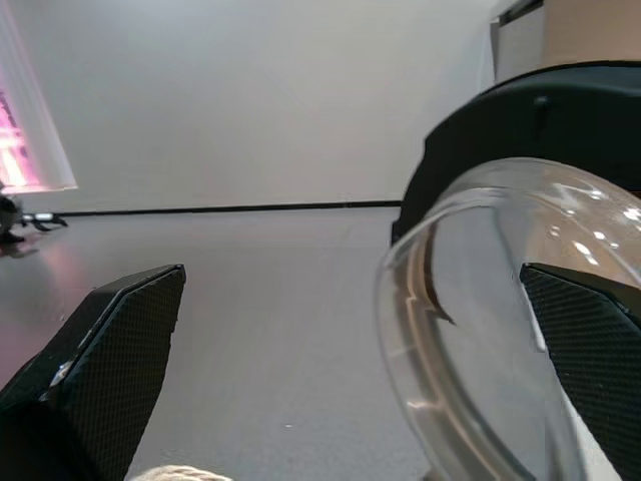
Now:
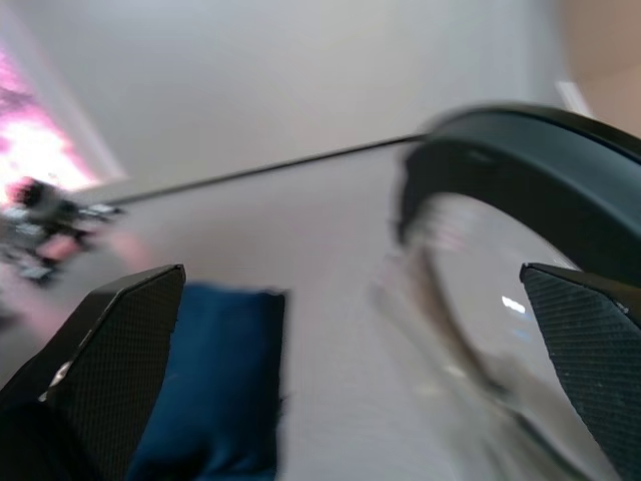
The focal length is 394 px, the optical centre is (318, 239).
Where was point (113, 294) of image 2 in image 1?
on the gripper
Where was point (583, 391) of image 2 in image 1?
on the gripper
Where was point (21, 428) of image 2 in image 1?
on the gripper
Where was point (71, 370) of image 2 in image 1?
on the gripper
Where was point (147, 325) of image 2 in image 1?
on the gripper
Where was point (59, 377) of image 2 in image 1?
on the gripper
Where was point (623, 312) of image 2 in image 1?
on the gripper
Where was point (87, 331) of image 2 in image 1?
on the gripper
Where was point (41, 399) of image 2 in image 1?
on the gripper
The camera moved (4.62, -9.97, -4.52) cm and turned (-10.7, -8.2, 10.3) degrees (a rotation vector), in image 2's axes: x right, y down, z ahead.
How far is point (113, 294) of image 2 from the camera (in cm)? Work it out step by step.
In image 1: it moves with the camera, so can't triangulate
Depth ≈ 7.9 cm
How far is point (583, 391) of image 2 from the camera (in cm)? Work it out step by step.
In image 1: it moves with the camera, so can't triangulate
Depth ≈ 8.3 cm
